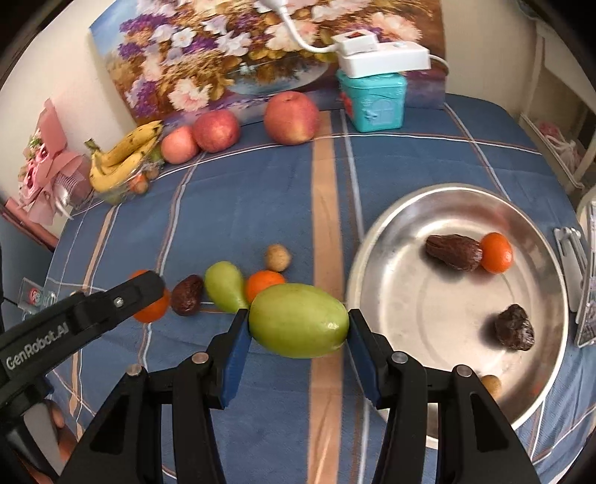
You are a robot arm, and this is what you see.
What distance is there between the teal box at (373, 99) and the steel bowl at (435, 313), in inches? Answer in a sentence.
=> The straight-line distance between the teal box at (373, 99) and the steel bowl at (435, 313) is 9.9 in.
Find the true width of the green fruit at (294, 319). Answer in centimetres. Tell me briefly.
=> The green fruit at (294, 319) measures 4.9 cm across.
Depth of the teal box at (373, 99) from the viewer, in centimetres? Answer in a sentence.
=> The estimated depth of the teal box at (373, 99) from the camera is 22.5 cm.
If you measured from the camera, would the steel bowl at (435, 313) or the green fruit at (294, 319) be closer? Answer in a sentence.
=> Between the steel bowl at (435, 313) and the green fruit at (294, 319), the one more in the foreground is the green fruit.
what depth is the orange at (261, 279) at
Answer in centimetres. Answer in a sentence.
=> In this image, the depth of the orange at (261, 279) is roughly 18.5 cm.
